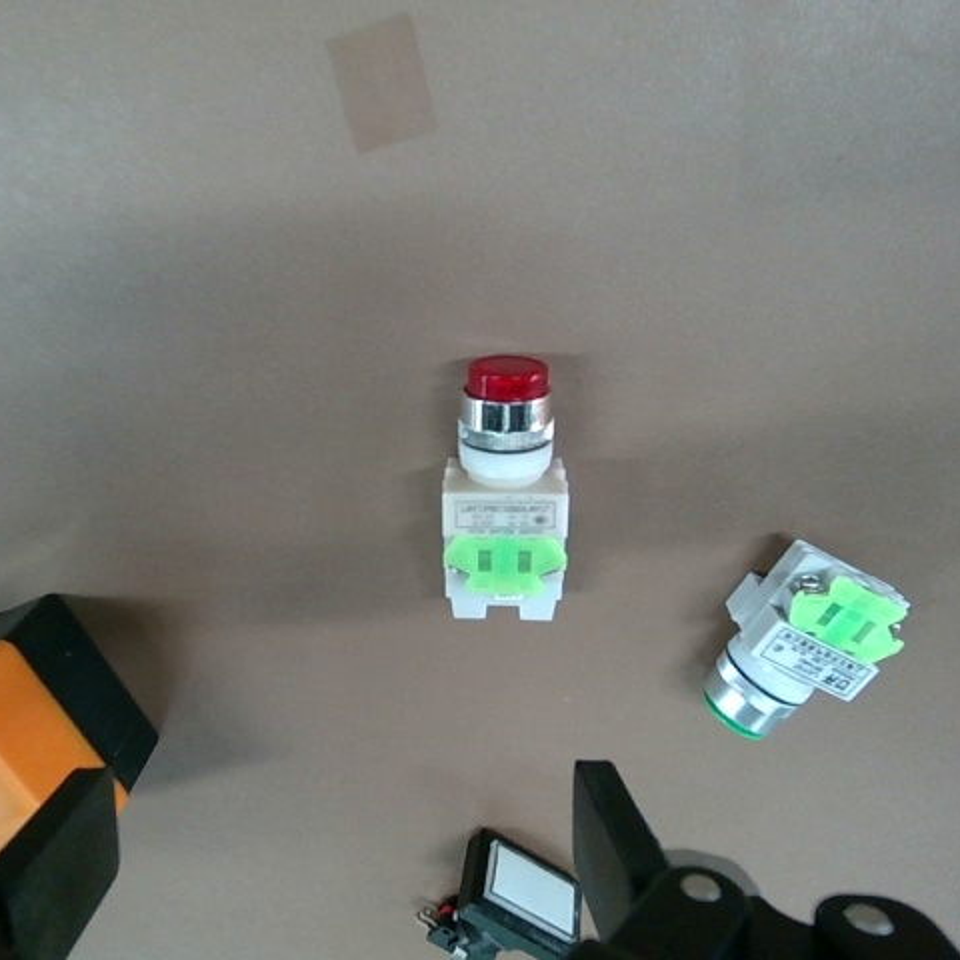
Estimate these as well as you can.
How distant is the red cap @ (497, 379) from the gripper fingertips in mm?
113
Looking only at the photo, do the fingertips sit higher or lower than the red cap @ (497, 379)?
lower
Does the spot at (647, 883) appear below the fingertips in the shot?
yes
